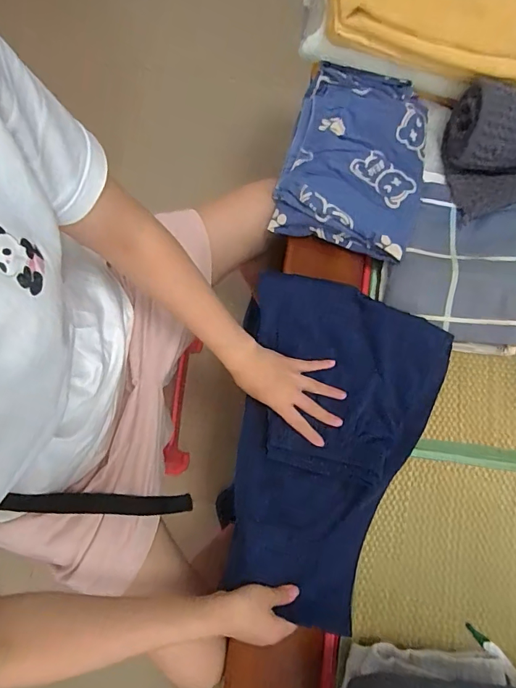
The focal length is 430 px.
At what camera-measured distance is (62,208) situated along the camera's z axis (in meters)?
0.32

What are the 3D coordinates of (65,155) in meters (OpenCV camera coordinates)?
(-0.136, -0.132, 0.299)

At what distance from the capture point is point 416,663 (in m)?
0.52

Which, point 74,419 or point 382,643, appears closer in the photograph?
point 74,419

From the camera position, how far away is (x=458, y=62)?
59.6cm

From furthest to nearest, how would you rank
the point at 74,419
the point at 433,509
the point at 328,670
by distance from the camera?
the point at 433,509, the point at 328,670, the point at 74,419

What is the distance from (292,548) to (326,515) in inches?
2.36

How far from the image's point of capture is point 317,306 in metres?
0.59

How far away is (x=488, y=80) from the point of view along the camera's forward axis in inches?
23.14

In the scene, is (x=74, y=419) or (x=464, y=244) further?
(x=464, y=244)

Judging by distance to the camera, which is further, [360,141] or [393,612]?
[360,141]

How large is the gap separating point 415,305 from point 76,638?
0.56 m

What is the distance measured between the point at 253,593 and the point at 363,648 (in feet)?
0.57

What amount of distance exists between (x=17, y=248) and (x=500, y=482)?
644 mm

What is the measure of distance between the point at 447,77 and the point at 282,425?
560 mm

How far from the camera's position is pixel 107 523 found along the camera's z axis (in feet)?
1.70

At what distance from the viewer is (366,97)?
2.125ft

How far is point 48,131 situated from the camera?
0.922 ft

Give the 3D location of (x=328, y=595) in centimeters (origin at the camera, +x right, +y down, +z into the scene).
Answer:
(8.6, 30.8, 52.4)

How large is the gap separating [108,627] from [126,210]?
0.39m

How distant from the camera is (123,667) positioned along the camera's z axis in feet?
3.31

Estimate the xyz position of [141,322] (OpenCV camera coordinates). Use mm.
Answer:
(-160, -29, 585)

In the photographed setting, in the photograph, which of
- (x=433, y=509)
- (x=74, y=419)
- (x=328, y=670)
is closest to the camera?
(x=74, y=419)
